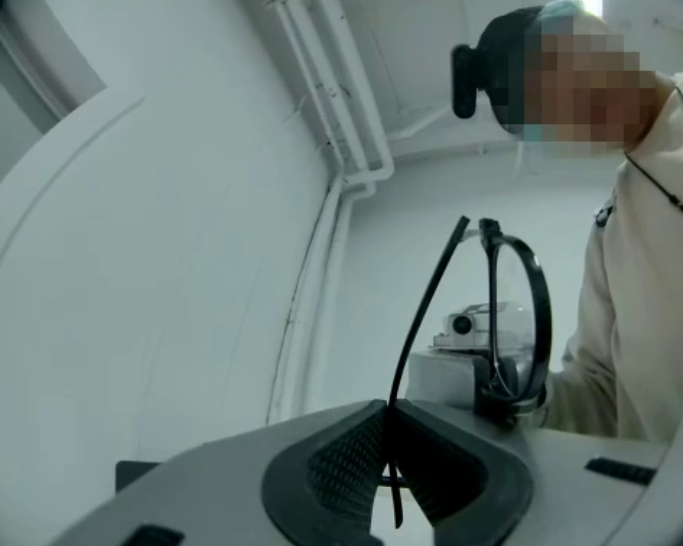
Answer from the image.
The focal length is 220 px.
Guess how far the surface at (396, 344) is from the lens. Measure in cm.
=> About 110.5 centimetres
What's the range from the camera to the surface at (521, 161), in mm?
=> About 1605 millimetres
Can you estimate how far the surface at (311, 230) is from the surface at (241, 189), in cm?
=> About 55.8 centimetres
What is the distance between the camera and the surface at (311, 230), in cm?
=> About 142.6 centimetres
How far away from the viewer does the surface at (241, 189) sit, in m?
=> About 0.931 metres
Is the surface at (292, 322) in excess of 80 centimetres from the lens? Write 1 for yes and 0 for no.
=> 1
